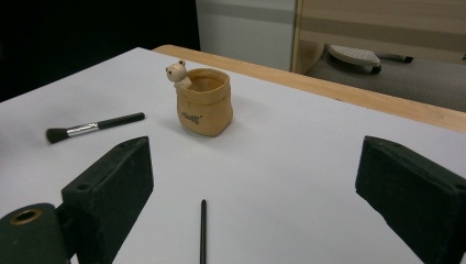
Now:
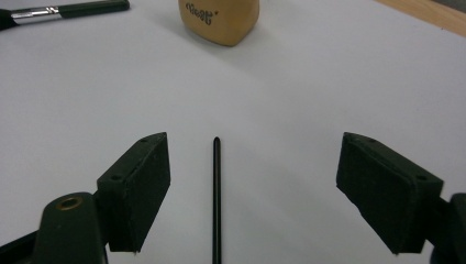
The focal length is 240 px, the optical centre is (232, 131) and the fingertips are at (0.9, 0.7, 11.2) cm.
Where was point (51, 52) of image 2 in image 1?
[89, 152]
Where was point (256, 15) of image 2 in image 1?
[231, 115]
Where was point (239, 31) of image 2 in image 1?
[218, 126]
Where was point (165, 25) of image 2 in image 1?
[169, 127]
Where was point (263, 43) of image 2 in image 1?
[239, 131]
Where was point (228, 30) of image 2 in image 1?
[210, 126]
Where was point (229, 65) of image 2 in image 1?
[214, 149]
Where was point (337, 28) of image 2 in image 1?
[293, 115]
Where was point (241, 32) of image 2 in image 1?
[220, 126]
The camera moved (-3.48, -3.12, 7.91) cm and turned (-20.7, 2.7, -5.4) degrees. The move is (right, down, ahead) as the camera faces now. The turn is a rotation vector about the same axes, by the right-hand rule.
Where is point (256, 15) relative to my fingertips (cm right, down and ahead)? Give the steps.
Same point in image 1: (231, 115)
Lens distortion: small
Corrected for the turn = (231, 115) rotated by (20.7, -2.7, 5.4) degrees = (225, 21)
Parallax in x = 225 - 256 = -31 px
Pixels from centre = 225 - 232 = -7 px
Depth = (focal length · move right - pixels from centre · move ahead) / parallax = (240 · (-3.48) - (-7) · 7.91) / (-31) = (-835.2 - (-55.37)) / (-31) = -779.83 / (-31) = 25.2 cm
Right of the camera = (x - centre x) · depth / focal length = (256 - 232) · 25.2 / 240 = 2.5 cm
Down from the camera = (y - centre y) · depth / focal length = (15 - 131) · 25.2 / 240 = -12.2 cm
Offset = (right, down, depth) - fingertips = (2.5, -12.2, 25.2) - (0.9, 0.7, 11.2) = (1.6, -12.9, 14.0) cm
Between the fingers? no
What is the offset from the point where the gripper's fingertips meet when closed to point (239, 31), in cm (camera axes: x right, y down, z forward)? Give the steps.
Same point in image 1: (218, 126)
Lens distortion: small
Corrected for the turn = (218, 126) rotated by (20.7, -2.7, 5.4) degrees = (210, 32)
Parallax in x = 210 - 239 = -29 px
Pixels from centre = 210 - 232 = -22 px
Depth = (focal length · move right - pixels from centre · move ahead) / parallax = (240 · (-3.48) - (-22) · 7.91) / (-29) = (-835.2 - (-174.02)) / (-29) = -661.18 / (-29) = 22.8 cm
Right of the camera = (x - centre x) · depth / focal length = (239 - 232) · 22.8 / 240 = 0.7 cm
Down from the camera = (y - centre y) · depth / focal length = (31 - 131) · 22.8 / 240 = -9.5 cm
Offset = (right, down, depth) - fingertips = (0.7, -9.5, 22.8) - (0.9, 0.7, 11.2) = (-0.2, -10.2, 11.6) cm
Between the fingers? no
